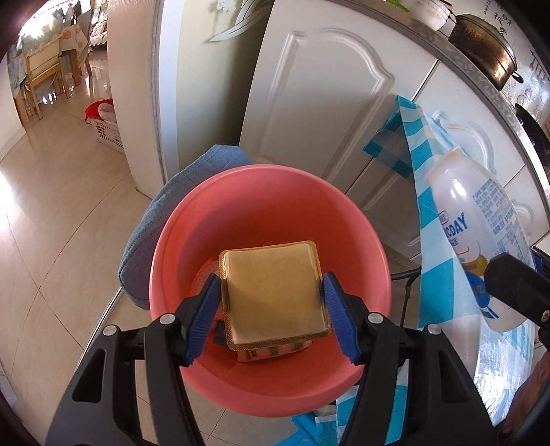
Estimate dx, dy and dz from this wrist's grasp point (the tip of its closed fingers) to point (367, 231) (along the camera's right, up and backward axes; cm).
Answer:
(10.1, 2.7, -7.6)

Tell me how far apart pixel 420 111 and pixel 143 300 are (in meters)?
0.58

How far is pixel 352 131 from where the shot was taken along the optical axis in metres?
0.50

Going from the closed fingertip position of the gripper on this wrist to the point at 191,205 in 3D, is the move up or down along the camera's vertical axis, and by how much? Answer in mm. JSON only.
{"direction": "up", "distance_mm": 50}

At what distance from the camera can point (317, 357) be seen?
0.636 feet

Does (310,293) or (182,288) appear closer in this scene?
(310,293)

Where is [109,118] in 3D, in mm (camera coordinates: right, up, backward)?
(-741, 483, -656)

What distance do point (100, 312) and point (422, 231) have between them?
82.3 centimetres

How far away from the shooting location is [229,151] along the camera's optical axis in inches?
10.24

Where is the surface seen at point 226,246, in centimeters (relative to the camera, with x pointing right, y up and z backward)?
(-6.7, -3.3, -30.6)

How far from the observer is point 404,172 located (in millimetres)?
498

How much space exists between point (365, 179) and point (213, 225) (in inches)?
20.58

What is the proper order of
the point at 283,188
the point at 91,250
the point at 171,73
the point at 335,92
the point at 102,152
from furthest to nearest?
the point at 102,152 > the point at 91,250 > the point at 335,92 > the point at 171,73 > the point at 283,188

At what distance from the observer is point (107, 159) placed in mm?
758

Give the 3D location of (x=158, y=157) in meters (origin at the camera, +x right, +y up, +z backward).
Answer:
(-0.281, 0.165, -0.450)

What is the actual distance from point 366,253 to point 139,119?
537mm

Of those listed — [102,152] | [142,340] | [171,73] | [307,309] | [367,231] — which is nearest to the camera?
[142,340]

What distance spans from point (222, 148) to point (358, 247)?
0.20m

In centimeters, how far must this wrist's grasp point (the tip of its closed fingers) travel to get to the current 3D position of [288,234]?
15.6

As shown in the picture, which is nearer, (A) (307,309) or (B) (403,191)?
(A) (307,309)

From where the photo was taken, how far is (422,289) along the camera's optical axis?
156mm

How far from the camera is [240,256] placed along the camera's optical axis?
12.2 centimetres

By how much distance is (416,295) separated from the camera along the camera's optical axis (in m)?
0.76

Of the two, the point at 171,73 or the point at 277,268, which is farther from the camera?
the point at 171,73

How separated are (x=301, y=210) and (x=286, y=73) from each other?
42.5 centimetres

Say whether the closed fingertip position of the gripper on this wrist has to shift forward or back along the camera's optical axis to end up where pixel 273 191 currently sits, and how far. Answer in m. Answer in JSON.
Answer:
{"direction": "forward", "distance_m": 0.100}

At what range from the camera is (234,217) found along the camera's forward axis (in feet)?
0.82
